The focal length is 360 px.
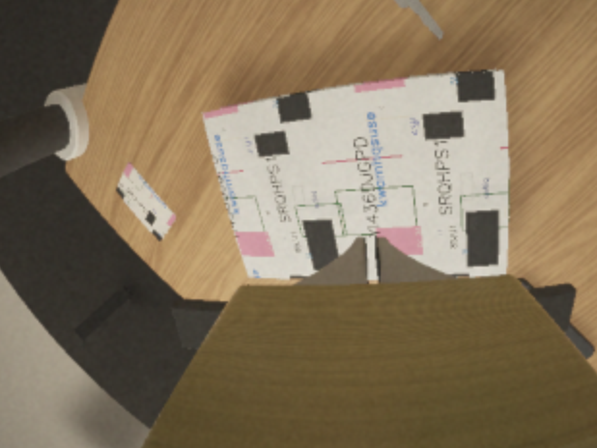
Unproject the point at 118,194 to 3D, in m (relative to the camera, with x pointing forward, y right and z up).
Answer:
(0.404, -0.224, 0.031)

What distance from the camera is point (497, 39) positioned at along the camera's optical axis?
196mm

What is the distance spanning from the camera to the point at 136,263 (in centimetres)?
200.4

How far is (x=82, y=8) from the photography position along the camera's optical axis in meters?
1.380

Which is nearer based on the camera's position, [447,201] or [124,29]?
[447,201]

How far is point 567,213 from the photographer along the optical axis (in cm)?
23.0

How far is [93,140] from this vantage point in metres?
0.385

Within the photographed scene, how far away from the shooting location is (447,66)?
0.219m

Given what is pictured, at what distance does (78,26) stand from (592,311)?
2182mm

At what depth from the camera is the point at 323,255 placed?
29.7cm

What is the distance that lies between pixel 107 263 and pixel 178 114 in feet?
7.231

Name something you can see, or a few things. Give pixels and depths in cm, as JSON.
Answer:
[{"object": "book", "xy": [369, 174], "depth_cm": 25.0}, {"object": "key", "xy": [412, 0], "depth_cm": 20.3}, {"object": "card", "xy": [145, 203], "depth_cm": 39.1}]

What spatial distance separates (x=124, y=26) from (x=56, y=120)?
142 mm

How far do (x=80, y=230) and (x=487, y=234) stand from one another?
8.218 feet

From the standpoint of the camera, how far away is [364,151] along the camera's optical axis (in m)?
0.243

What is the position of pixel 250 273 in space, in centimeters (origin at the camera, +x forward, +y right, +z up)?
(33.7, -4.6, -4.7)
